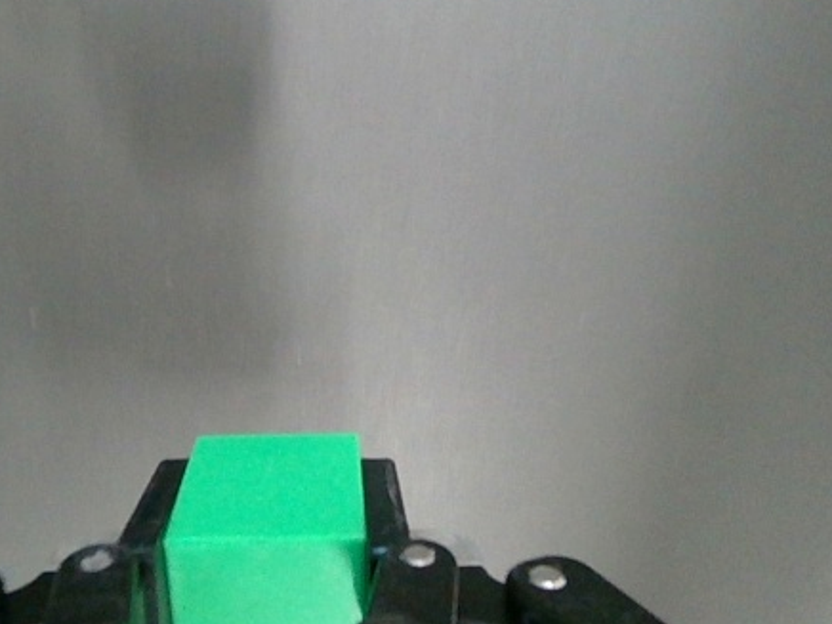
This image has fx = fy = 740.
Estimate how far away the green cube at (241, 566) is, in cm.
12.3
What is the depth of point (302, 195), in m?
0.231
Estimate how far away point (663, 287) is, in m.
0.252
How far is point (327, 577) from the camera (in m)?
0.123
